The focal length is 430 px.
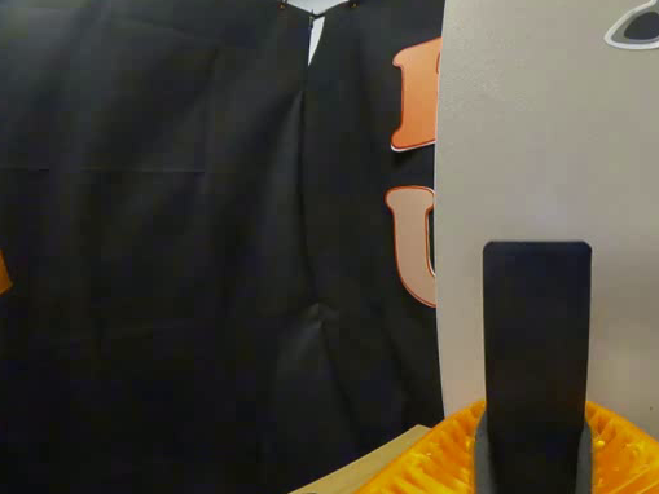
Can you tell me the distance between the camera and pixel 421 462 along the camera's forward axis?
3.97 inches

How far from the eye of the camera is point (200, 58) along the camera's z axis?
1.079 metres

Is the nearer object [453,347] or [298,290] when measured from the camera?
[453,347]

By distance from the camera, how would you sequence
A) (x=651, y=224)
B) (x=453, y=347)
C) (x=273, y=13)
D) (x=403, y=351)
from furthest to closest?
(x=273, y=13) > (x=403, y=351) > (x=453, y=347) > (x=651, y=224)

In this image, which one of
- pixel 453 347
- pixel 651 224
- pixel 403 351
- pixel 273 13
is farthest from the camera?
pixel 273 13

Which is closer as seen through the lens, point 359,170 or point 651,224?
point 651,224

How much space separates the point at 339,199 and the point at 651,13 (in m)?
1.053

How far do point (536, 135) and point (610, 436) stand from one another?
124 mm

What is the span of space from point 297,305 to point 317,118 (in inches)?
24.65

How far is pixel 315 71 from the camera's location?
1.297 metres

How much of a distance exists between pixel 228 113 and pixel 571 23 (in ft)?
3.680

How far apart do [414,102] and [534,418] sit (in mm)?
982

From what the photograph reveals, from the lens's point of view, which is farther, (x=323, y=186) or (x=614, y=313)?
(x=323, y=186)

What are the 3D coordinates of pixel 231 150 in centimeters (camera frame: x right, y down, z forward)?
(-28.9, -27.8, 110.8)

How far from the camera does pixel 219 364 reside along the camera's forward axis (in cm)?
94.0

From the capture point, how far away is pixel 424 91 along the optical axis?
0.945 meters

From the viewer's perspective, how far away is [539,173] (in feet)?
0.447

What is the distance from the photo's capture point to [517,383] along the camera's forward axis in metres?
0.115

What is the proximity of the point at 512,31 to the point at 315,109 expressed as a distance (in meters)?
1.199

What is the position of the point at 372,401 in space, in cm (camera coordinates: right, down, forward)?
(8.0, 47.6, 108.4)

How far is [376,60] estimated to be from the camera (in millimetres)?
1097

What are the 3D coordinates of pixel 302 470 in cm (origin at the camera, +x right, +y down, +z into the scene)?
(-13.8, 60.6, 91.0)

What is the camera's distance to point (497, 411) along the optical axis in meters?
0.119
